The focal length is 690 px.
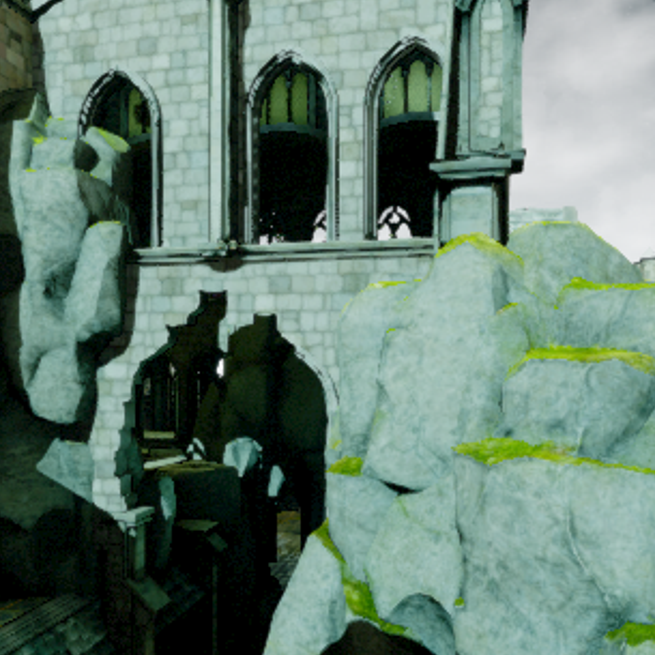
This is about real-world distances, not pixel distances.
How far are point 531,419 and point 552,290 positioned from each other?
2.11m

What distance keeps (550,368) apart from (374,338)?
300cm

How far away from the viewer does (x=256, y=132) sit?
655 inches

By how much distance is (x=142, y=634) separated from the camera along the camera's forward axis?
54.8 ft

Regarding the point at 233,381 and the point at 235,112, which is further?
the point at 233,381

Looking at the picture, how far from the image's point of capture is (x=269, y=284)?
16.1 meters

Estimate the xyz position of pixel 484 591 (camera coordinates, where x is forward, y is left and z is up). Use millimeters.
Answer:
(8000, -1843, -3119)

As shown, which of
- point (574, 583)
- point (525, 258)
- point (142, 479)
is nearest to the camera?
point (574, 583)

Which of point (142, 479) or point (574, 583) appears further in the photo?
point (142, 479)

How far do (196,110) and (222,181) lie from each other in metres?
2.22

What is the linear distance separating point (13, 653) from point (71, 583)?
267 centimetres

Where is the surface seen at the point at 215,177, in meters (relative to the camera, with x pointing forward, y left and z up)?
(16.10, 2.61, 3.47)

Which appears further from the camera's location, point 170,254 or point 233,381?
point 233,381

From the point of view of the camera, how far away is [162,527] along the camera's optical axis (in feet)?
60.2

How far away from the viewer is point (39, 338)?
16259mm

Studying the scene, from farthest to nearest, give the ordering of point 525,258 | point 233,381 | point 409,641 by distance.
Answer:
point 233,381 → point 525,258 → point 409,641

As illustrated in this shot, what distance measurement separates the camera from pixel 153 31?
1734 cm

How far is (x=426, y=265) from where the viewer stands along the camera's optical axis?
50.0ft

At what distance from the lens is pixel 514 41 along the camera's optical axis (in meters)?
10.5

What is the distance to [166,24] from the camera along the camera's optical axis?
56.6 feet

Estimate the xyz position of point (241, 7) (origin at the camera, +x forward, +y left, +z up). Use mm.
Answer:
(16782, 2070, 7641)

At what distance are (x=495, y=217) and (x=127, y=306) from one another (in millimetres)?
10006

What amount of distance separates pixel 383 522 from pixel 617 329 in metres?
4.16
